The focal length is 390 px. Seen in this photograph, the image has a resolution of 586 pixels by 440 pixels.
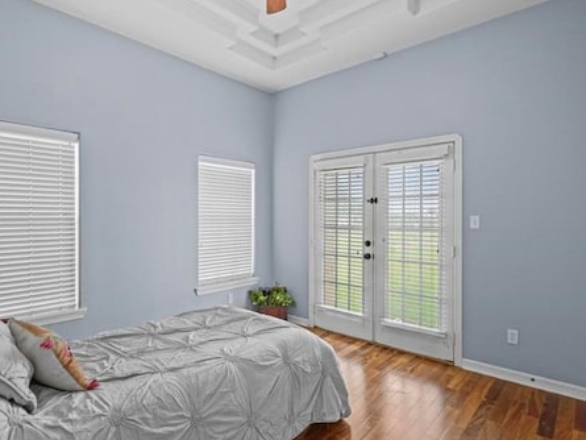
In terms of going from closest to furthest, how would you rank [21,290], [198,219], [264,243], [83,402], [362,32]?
[83,402], [21,290], [362,32], [198,219], [264,243]

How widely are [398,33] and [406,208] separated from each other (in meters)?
1.67

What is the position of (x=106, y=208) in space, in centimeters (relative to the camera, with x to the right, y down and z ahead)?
(-170, -10, 342)

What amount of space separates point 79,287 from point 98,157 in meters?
1.15

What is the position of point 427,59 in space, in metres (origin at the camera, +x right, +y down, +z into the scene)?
(1.29, -1.56, 3.82)

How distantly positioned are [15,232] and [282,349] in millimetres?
2256

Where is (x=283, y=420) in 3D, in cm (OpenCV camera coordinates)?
(-6, 111, 222)

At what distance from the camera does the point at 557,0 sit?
311 cm

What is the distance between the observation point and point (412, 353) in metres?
3.97

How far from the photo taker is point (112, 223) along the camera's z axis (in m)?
3.47

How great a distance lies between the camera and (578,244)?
10.1 ft

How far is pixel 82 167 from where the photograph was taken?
3243 millimetres

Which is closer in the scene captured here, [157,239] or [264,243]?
[157,239]

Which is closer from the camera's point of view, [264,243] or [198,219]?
[198,219]

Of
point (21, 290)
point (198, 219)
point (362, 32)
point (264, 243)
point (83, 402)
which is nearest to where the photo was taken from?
point (83, 402)

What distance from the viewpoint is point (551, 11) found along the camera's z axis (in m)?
3.14

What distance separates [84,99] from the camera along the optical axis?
3.24 meters

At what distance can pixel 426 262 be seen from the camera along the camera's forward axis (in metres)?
3.86

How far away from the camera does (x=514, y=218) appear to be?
3.37 m

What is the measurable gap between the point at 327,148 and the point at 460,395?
2.80 meters

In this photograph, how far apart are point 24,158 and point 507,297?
13.4ft

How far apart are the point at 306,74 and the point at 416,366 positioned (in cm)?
334

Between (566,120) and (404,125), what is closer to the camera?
(566,120)
